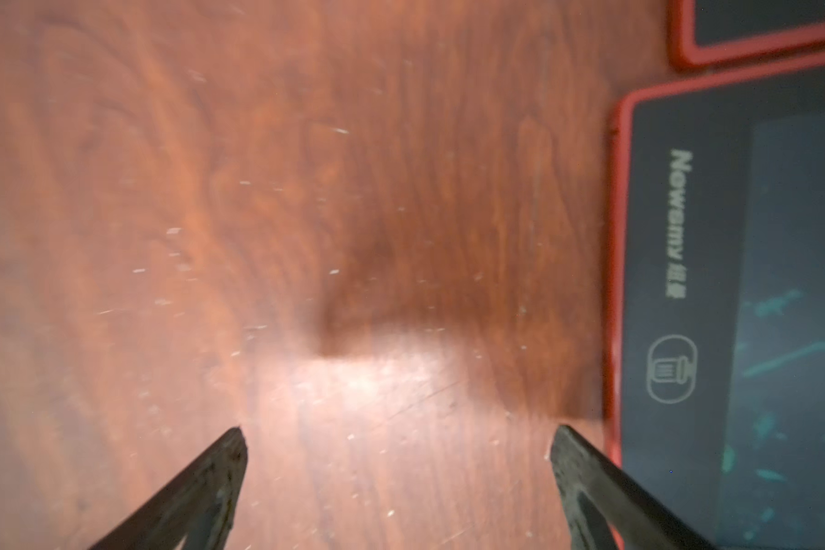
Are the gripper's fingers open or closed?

Open, with a wide gap.

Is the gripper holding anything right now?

No, there is nothing between its fingers.

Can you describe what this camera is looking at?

The camera looks down at a glossy reddish-brown wood-grain surface with light speckles and a bright reflection on it. On the right is part of a dark tablet-like device with a red edge, the word Newsmy and blue-green marks on its screen, with a corner of another red-edged dark item above it. Two dark gripper fingers show at the bottom.

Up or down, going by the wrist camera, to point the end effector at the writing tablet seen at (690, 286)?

Up.

